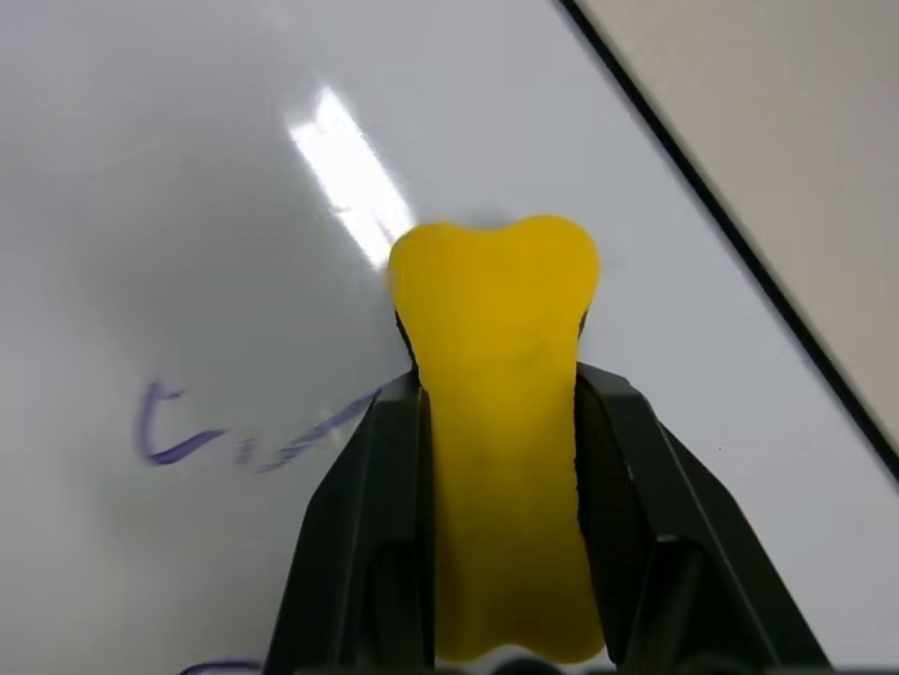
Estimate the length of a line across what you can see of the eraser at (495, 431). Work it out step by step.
Physical span ≈ 6.3 cm
Opposite edges: (493, 230), (498, 646)
Apparent span = √((498 - 493)² + (646 - 230)²) = 416 px
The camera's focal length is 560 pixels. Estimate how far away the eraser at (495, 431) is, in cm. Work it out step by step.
Depth = focal length · physical span / apparent span = 560 · 6.3 / 416 = 8.5 cm
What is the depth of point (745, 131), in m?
0.116
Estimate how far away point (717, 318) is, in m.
0.112
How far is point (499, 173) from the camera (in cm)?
10.9
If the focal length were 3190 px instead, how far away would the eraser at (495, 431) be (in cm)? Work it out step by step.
Depth = focal length · physical span / apparent span = 3190 · 6.3 / 416 = 48.3 cm
